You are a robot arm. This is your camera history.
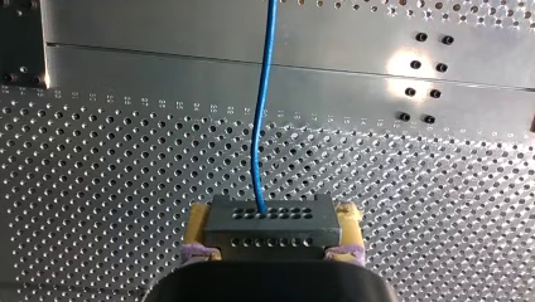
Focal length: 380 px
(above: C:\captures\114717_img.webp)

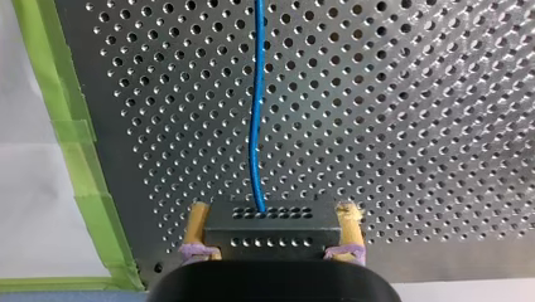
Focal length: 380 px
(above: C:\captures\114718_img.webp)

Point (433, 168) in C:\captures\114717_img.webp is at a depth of 0.48 m.
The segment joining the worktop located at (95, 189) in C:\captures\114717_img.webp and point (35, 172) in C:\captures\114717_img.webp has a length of 0.07 m.
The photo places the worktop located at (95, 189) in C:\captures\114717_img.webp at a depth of 0.48 m.
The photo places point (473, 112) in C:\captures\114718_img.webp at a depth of 0.34 m.
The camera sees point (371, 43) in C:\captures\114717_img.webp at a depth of 0.43 m.
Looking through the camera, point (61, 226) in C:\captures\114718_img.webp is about 0.44 m away.
